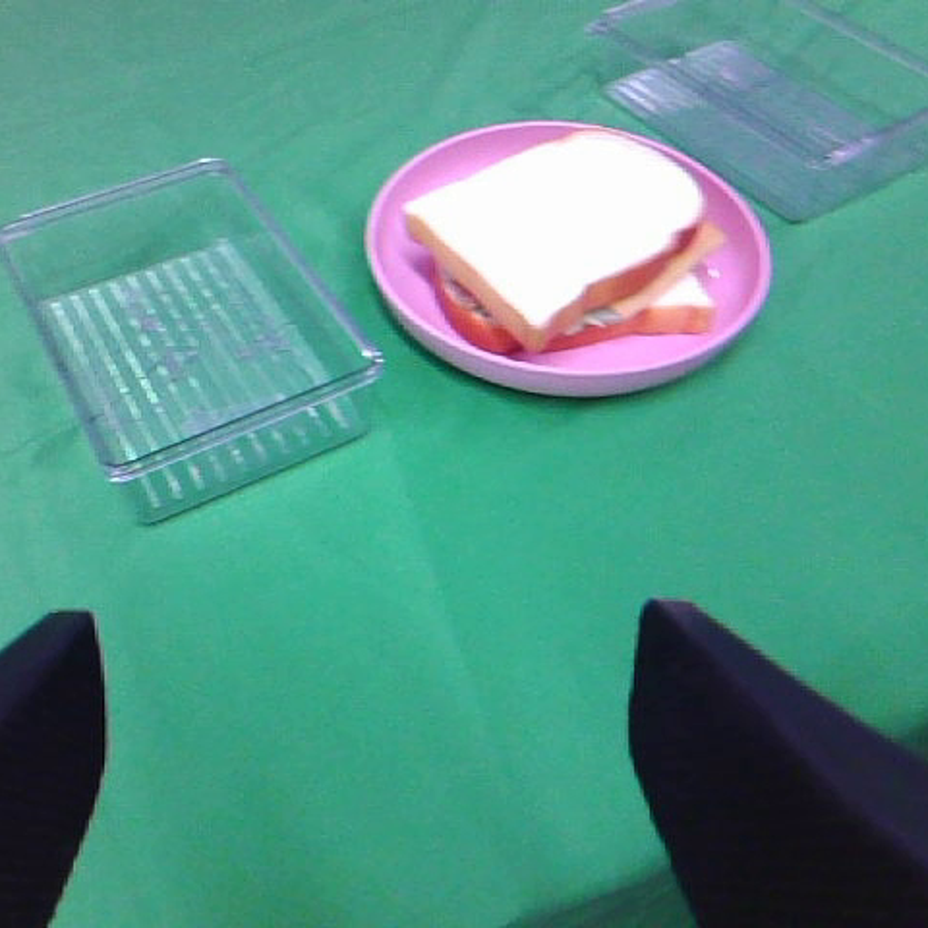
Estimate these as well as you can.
(1) Is the sandwich positioned to the left or right of the gripper in this frame? Use a full sentence.
Solution: To center on the sandwich, the arm must translate right.
(2) From the tips of the fingers, how far is it to the container seen at (215, 366) in centimetres? Use a full sentence.
Solution: The distance from the fingertips to the container seen at (215, 366) is 39.1 centimetres.
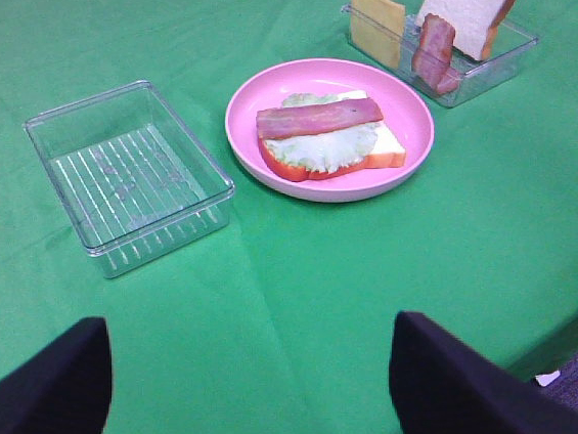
(3) Is the pinkish-red bacon strip seen at (313, 119) positioned to the left or right of the gripper in this frame? Use a full sentence.
Solution: To center on the pinkish-red bacon strip seen at (313, 119), the arm must translate right.
(4) From the tips of the fingers, how far is it to the container seen at (140, 187) in centimetres? Use a full sentence.
Solution: The distance from the fingertips to the container seen at (140, 187) is 39.8 centimetres.
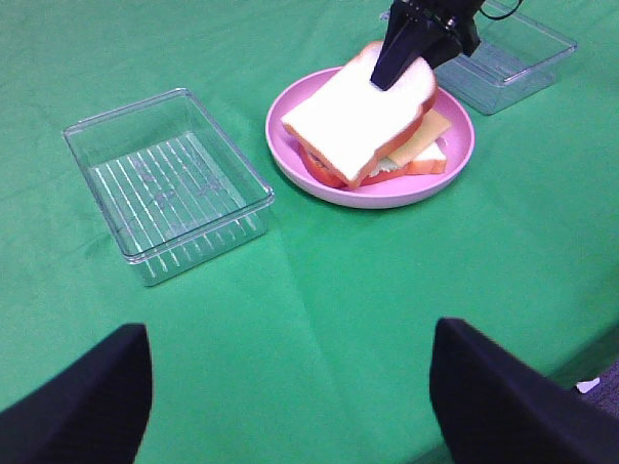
(5) Is the plate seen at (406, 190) positioned to the left or right of the gripper in this frame? Use a full sentence.
Solution: To center on the plate, the arm must translate right.
(6) From the tips of the fingers, how far is it to the sandwich in centimetres? Use a full sentence.
Solution: The distance from the fingertips to the sandwich is 37.0 centimetres.
